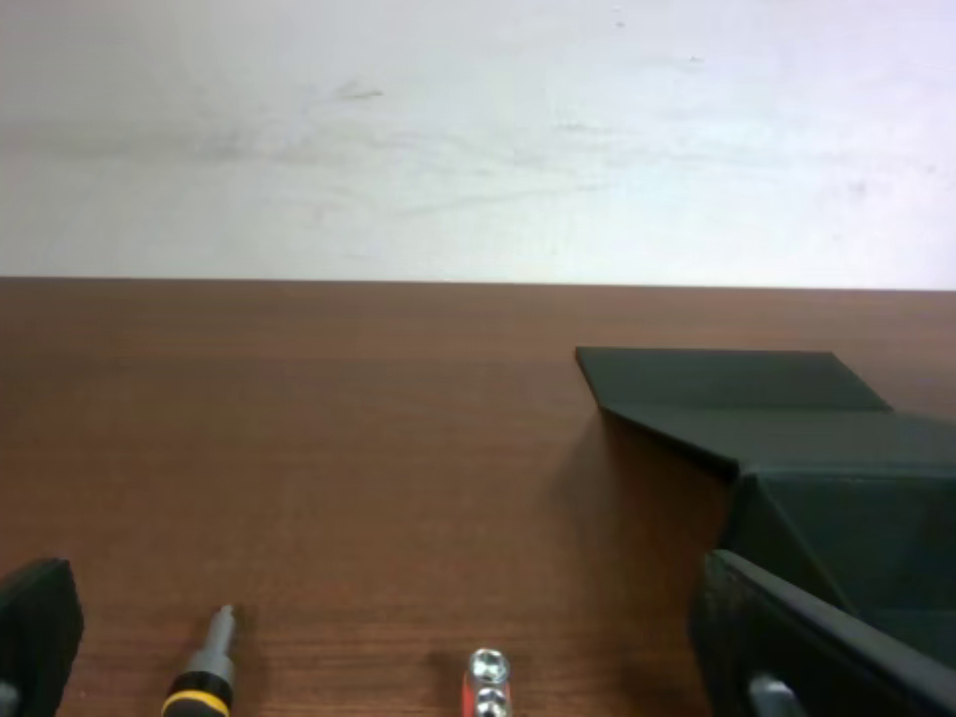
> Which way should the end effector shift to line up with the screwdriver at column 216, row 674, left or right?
left
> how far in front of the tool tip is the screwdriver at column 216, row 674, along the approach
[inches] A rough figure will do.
approx. 4 in
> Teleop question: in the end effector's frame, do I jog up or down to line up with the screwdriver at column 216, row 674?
down
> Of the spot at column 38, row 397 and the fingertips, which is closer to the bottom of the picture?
the fingertips
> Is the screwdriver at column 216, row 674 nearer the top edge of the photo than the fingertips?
no
